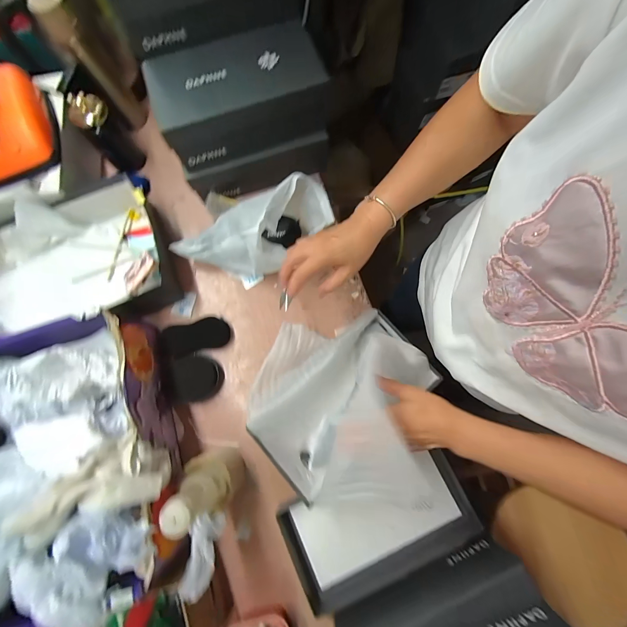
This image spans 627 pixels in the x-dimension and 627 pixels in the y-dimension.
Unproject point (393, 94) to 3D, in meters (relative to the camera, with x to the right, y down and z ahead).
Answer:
(0.254, -0.693, 0.901)

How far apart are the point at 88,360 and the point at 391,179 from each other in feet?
1.700

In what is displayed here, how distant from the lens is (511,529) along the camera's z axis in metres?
0.558

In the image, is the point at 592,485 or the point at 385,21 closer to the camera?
the point at 592,485

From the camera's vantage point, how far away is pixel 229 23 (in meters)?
0.492

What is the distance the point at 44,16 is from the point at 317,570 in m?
1.066

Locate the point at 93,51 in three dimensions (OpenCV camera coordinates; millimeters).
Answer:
(-435, -519, 563)

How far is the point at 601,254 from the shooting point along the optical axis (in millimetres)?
182

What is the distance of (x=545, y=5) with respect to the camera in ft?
0.635

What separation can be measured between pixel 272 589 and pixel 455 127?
76.4cm

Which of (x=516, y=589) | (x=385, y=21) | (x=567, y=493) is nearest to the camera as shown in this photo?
(x=567, y=493)

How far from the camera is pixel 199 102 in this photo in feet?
1.558

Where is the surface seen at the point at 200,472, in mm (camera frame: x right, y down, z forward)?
(-184, 260, 465)

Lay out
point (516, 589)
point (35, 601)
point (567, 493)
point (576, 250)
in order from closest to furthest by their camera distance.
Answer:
point (576, 250) < point (567, 493) < point (35, 601) < point (516, 589)

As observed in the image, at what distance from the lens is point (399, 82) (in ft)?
2.850

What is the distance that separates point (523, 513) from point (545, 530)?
3.8 cm

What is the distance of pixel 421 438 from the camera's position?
37.0 cm

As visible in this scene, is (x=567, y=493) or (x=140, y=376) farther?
(x=140, y=376)

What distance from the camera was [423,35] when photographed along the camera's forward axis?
0.754 meters

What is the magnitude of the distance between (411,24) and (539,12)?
2.487ft

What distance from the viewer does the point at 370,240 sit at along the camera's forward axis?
14.48 inches

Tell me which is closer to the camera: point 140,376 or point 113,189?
point 140,376

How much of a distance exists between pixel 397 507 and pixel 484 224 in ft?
1.716
